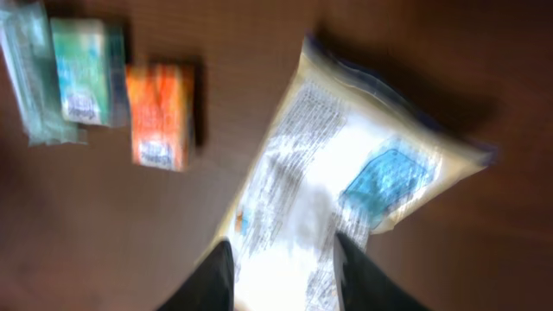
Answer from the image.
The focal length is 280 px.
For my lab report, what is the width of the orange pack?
Close to 4.8 cm.

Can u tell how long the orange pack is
close to 8.2 cm

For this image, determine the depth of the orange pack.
It's roughly 21.1 cm from the lens.

